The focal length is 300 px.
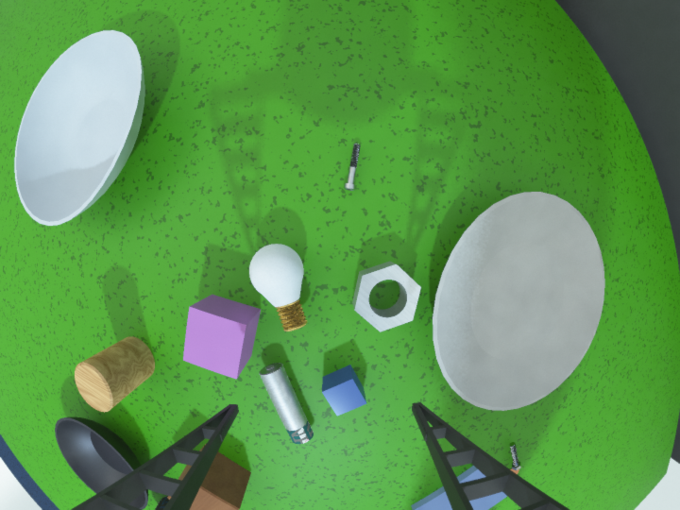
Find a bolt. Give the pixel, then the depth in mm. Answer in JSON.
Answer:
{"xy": [352, 168], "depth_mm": 190}

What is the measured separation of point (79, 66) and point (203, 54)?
0.123 meters

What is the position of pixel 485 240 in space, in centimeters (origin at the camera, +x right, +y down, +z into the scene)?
(10.1, -1.0, 19.0)

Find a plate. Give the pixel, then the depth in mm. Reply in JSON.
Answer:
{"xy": [518, 301], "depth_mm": 203}

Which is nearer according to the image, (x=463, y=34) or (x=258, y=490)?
(x=463, y=34)

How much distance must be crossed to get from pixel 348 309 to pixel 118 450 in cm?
24.9

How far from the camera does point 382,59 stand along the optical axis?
19.1 cm

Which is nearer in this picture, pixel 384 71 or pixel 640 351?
pixel 384 71

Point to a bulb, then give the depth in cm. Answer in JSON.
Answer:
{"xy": [280, 282], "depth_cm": 16.8}

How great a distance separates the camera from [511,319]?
0.204 metres

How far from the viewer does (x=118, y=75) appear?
17.1 cm

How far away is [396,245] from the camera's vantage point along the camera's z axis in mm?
201

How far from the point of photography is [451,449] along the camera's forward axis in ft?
0.711

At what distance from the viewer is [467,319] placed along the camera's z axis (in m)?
0.202

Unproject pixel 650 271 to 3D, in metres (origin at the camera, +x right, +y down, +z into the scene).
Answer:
(0.361, 0.019, 0.212)

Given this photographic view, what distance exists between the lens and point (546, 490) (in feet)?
0.757

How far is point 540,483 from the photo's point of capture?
0.228 meters

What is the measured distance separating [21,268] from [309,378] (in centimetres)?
33.6

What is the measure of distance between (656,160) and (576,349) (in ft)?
0.982

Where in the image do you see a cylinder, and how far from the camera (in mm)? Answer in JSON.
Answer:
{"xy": [114, 373], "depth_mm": 152}

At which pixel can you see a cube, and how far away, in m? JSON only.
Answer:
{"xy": [343, 390], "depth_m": 0.185}

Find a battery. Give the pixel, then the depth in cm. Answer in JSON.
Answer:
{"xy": [286, 402], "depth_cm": 19.0}
